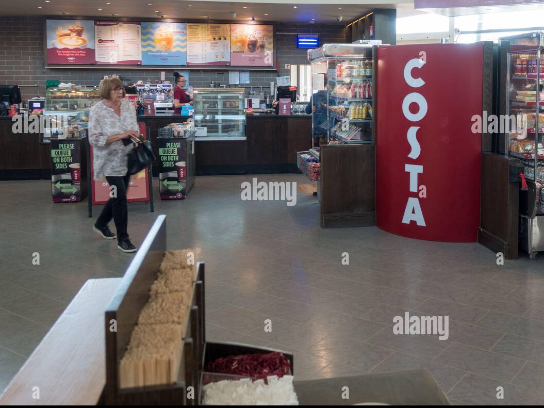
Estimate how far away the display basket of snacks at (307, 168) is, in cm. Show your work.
Edges: (309, 150), (309, 180)
Actual size ≈ 38.4 cm
Size in the image = 180 − 150 = 30 px
Focal length ≈ 640 px
Distance = focal length × actual size / size in the image = 640 × 38.4 / 30 = 819.2 cm
